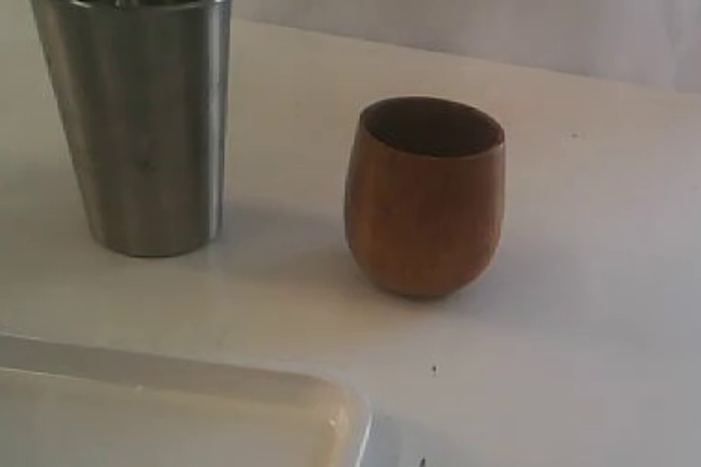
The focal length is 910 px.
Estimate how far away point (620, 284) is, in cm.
47.6
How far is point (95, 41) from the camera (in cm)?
36.2
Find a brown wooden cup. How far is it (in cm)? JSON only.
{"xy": [425, 178], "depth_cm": 39.1}
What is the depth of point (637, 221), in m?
0.536
